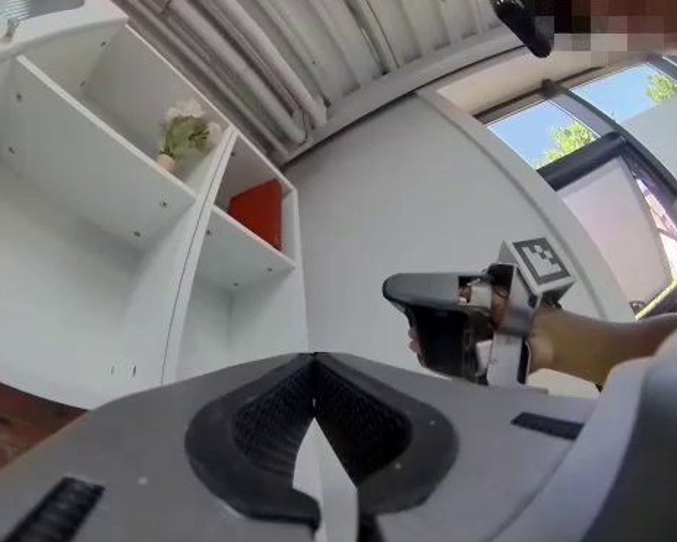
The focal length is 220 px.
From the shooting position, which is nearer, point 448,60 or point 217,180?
point 217,180

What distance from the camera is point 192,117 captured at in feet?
1.173

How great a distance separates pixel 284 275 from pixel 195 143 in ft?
1.372

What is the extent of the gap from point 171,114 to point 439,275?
24.87 inches

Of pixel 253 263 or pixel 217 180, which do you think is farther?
pixel 253 263

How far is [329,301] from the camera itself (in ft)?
2.932

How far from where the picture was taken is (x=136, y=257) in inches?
14.74

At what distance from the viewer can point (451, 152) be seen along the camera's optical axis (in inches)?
35.38

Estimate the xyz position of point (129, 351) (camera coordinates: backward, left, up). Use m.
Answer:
(-0.245, 0.308, -0.135)

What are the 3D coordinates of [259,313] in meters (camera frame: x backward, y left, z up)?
(-0.552, 0.203, -0.114)

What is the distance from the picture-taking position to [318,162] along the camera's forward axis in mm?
1348

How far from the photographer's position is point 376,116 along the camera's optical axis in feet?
4.220

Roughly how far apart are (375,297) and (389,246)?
0.214m

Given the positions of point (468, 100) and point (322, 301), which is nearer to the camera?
point (322, 301)

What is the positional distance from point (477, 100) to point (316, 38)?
118.3cm

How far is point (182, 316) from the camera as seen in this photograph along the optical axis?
246mm

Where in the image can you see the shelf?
(184, 284)

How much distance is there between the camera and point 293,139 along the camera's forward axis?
1.128 metres
